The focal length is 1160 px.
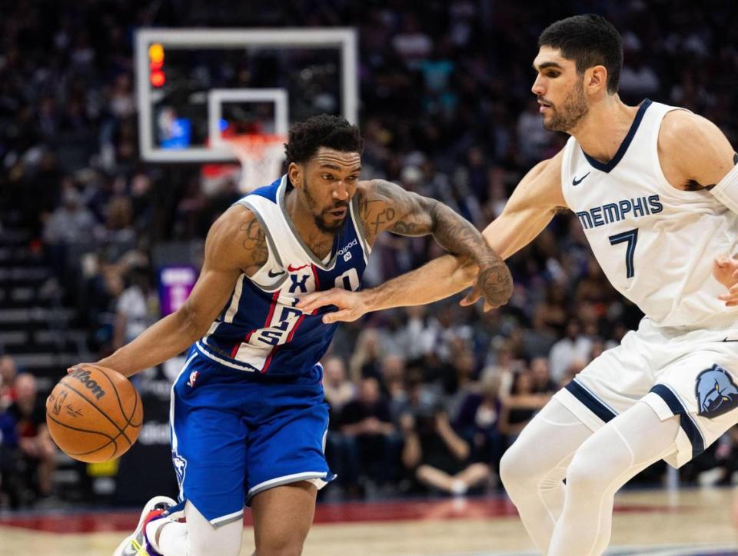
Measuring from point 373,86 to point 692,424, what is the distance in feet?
48.3

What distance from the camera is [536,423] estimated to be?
5.13 metres

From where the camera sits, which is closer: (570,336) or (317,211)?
(317,211)

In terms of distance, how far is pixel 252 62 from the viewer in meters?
13.2

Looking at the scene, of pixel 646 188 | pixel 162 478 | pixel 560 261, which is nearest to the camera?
pixel 646 188

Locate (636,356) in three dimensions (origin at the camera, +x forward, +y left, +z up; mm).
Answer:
(4992, -1153, -338)

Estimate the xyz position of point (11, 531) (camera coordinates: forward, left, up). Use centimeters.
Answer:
(1008, 311, -221)

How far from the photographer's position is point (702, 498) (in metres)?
11.8

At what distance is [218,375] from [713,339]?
218 centimetres

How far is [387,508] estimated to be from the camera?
1155 centimetres

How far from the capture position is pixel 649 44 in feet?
66.8

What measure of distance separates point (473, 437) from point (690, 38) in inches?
424

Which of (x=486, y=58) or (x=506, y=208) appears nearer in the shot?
(x=506, y=208)

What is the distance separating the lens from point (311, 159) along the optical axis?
4984 mm

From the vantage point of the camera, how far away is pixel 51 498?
1298cm

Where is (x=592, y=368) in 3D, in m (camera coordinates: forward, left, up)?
(5.13, -0.99, -0.40)

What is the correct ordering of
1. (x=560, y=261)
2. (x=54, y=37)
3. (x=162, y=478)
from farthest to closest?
1. (x=54, y=37)
2. (x=560, y=261)
3. (x=162, y=478)

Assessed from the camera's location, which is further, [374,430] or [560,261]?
[560,261]

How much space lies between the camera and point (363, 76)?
18.9 metres

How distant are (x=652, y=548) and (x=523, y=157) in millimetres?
10697

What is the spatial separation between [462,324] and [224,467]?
984cm

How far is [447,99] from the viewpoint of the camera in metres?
19.2

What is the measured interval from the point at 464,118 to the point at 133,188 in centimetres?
556
